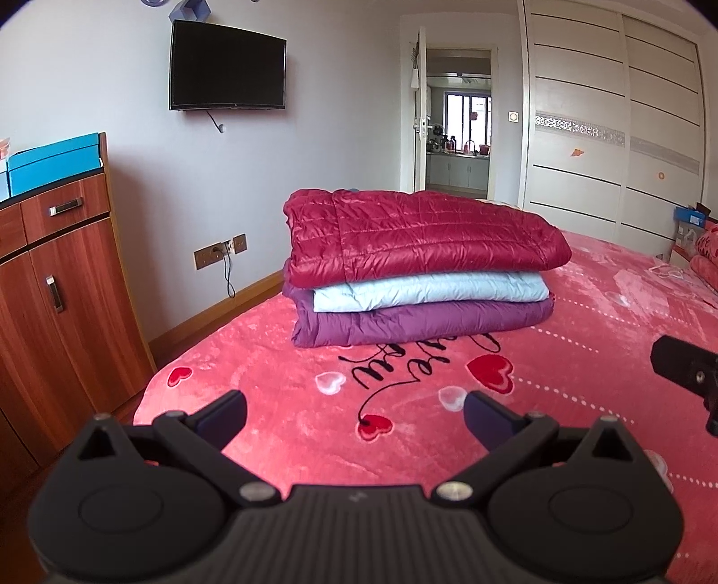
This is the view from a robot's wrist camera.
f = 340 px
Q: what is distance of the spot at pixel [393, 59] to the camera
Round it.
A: 2.2 m
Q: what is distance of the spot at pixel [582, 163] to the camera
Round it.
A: 1.9 m
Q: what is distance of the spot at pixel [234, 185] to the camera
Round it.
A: 1.5 m
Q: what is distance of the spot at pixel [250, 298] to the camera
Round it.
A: 1.8 m
